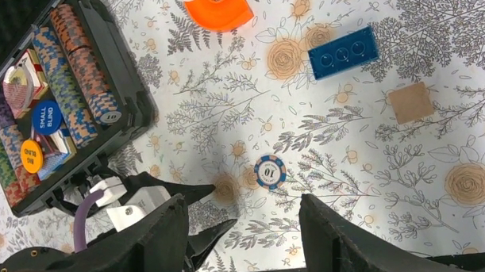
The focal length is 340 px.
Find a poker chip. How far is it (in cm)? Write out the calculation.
Position in the image: (268, 169)
Opposite edges: (266, 156), (275, 188)
Size in the image = sqrt((275 - 266)^2 + (188 - 156)^2) = 33 px
True size: about 3.9 cm
Distance from the camera = focal length * true size / size in the image = 340 * 3.9 / 33 = 40.2 cm
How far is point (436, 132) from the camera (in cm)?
31.8
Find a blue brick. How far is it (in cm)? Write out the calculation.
Position in the image: (350, 51)
Opposite edges: (312, 66), (375, 42)
Size in the image = sqrt((375 - 312)^2 + (66 - 42)^2) = 67 px
True size: about 6.4 cm
Distance from the camera = focal length * true size / size in the image = 340 * 6.4 / 67 = 32.5 cm
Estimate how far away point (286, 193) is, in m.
0.40
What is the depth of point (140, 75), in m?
0.48
